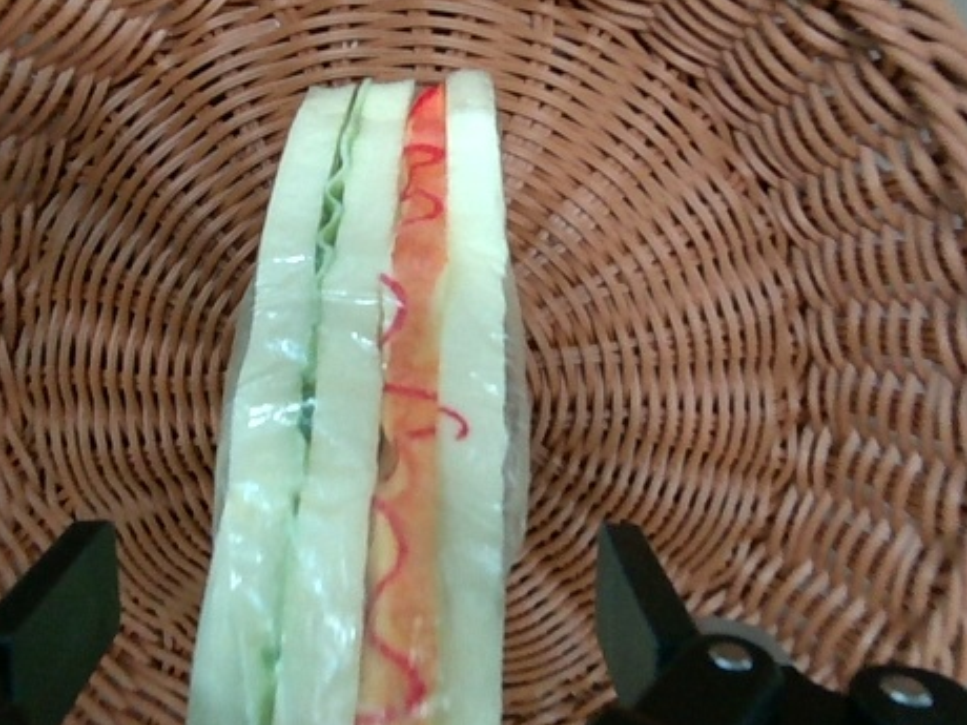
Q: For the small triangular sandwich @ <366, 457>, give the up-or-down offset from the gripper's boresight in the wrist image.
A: Up 2.6cm.
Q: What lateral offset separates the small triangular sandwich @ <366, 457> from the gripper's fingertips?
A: Right 0.2cm.
